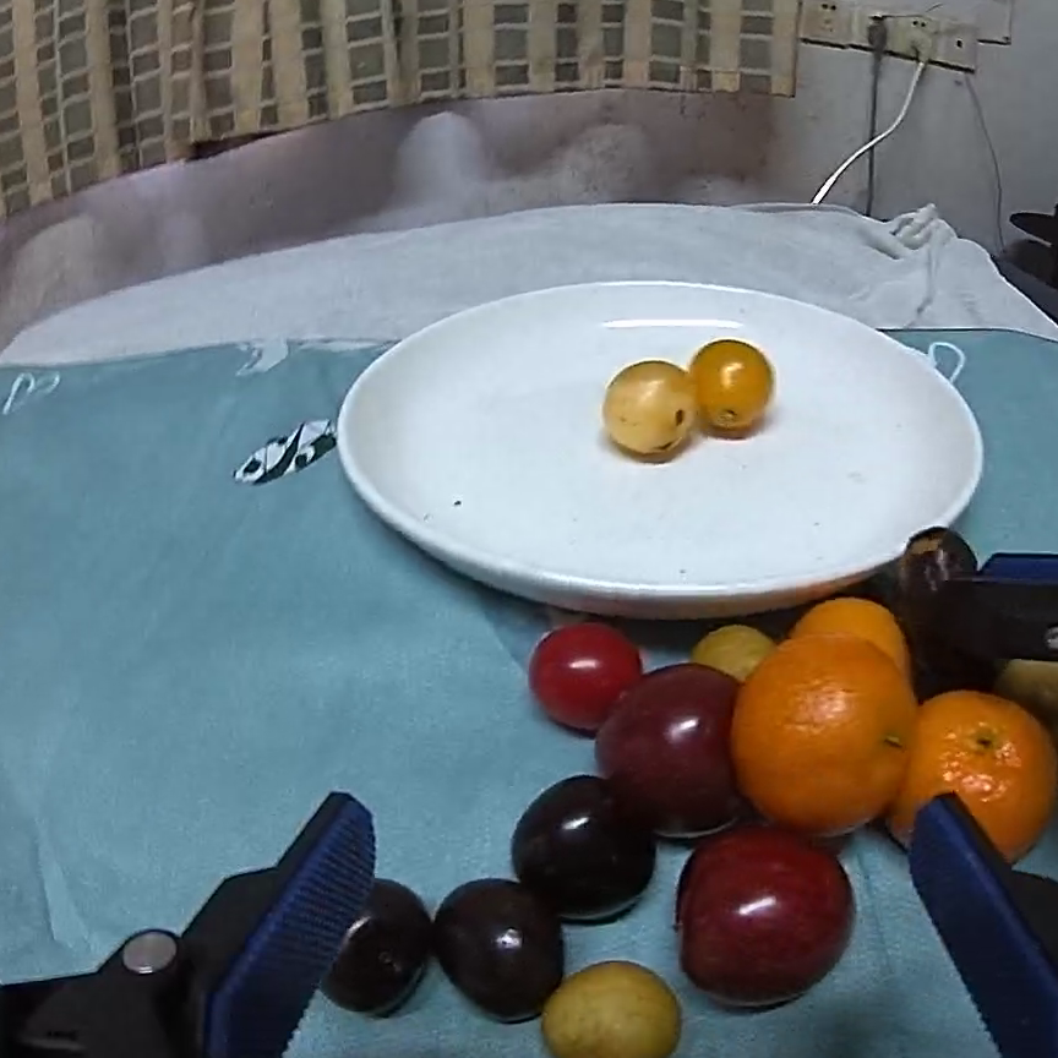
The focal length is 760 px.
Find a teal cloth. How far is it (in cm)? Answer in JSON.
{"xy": [186, 653], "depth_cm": 21.7}
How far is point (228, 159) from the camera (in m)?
0.814
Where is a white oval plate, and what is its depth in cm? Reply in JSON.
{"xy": [472, 437], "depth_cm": 30.7}
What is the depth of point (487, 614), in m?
0.229
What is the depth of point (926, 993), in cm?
14.6
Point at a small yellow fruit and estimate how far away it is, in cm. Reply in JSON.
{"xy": [609, 1018], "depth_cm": 12.7}
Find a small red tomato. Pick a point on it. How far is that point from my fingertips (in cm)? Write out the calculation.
Where the fingertips would meet: pixel (637, 789), depth ~ 13.1 cm
Small red tomato: pixel (581, 664), depth ~ 19.5 cm
Ahead = object depth - fingertip depth = 19.5 - 13.1 = 6.4 cm
Right of the fingertips ~ -1.5 cm
Down from the fingertips ~ -1.6 cm
Straight-line distance = sqrt(ahead**2 + right**2 + down**2) = sqrt(6.4**2 + (-1.5)**2 + (-1.6)**2) = 6.8 cm
